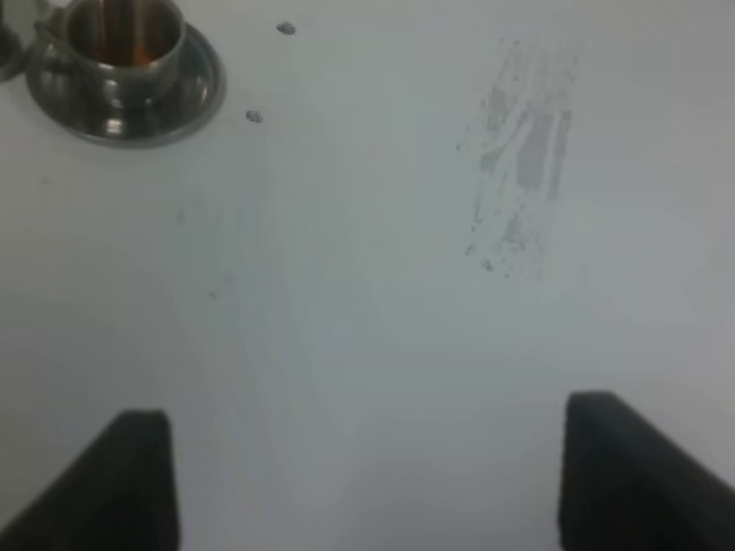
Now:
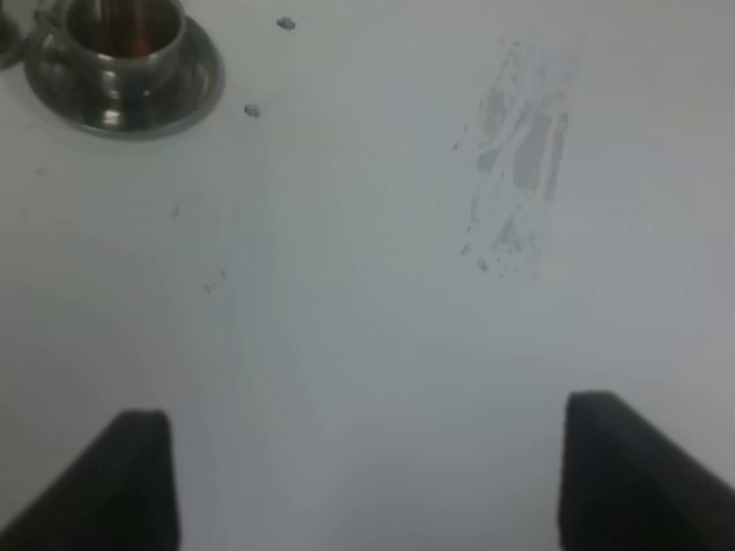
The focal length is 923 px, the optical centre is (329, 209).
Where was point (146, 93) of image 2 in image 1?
[148, 101]
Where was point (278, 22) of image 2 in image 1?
[278, 27]
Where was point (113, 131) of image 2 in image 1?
[116, 139]
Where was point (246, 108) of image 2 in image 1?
[248, 114]
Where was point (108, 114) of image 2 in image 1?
[111, 123]
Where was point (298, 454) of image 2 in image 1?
[307, 458]
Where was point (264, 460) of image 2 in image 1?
[274, 465]
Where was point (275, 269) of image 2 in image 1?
[280, 274]
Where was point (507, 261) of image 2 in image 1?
[512, 261]
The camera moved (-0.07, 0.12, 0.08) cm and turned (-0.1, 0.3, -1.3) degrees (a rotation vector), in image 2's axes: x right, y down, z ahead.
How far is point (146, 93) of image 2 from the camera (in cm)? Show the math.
In image 1: (148, 101)
Lens distortion: small
Without the rotation = (148, 101) rotated by (0.1, -0.3, 1.3) degrees = (145, 95)
Parallax in y = 95 - 93 = 2 px, too small to triangulate
Depth by eye ≈ 44.8 cm
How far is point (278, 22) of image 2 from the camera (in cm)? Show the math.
In image 1: (278, 27)
Lens distortion: small
Without the rotation = (278, 27) rotated by (0.1, -0.3, 1.3) degrees = (277, 24)
Parallax in y = 24 - 22 = 2 px, too small to triangulate
Depth by eye ≈ 51.4 cm
